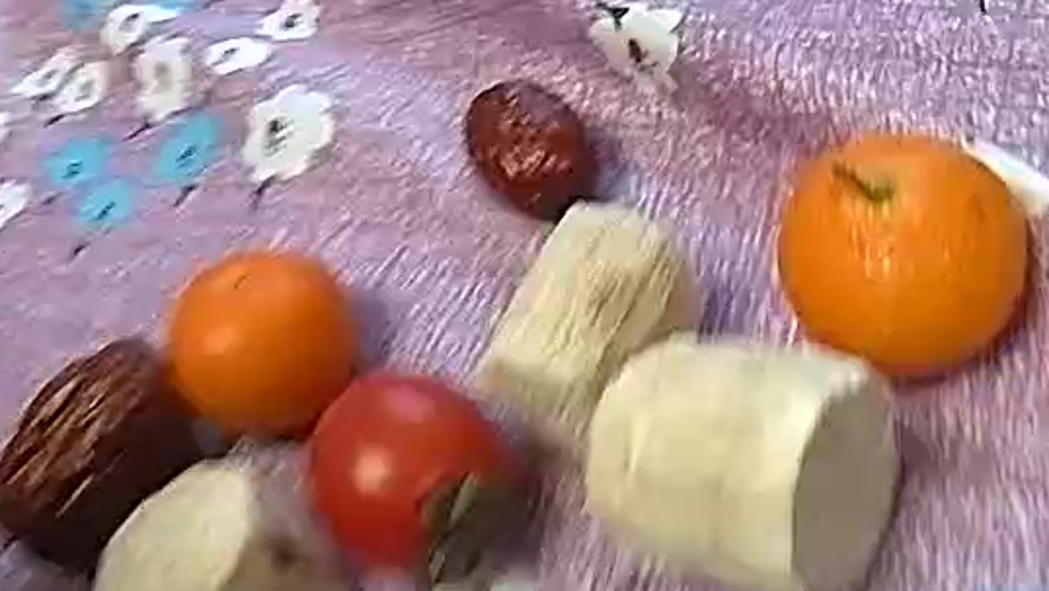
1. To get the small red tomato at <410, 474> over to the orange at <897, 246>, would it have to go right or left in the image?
Right.
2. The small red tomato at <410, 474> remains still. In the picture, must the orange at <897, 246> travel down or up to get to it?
Down.
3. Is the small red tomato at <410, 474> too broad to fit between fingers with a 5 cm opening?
No.
